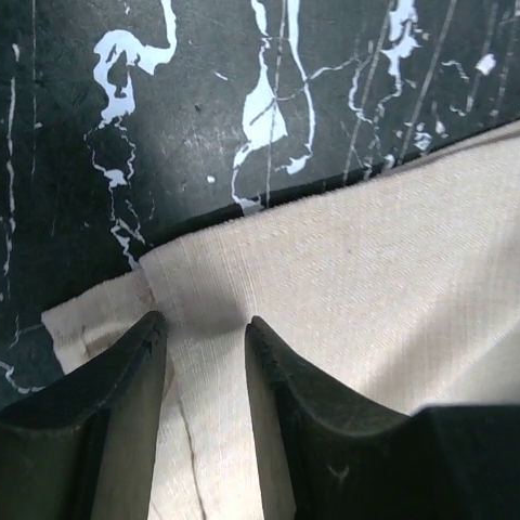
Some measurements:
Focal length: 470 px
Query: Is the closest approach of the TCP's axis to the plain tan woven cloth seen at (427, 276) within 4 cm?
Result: Nope.
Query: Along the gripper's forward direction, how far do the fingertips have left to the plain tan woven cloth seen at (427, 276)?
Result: 3.5 cm ahead.
